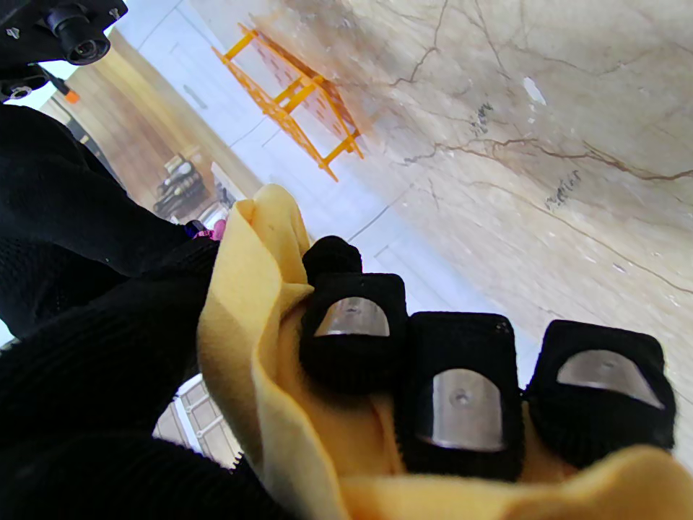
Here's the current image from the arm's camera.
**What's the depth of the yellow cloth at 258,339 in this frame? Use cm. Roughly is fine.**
8

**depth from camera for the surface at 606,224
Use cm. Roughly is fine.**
17

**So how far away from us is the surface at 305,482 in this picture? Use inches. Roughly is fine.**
2

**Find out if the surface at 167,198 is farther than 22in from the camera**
yes

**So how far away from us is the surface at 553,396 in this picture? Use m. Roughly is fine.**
0.07

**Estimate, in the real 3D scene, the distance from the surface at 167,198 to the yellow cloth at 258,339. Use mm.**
792

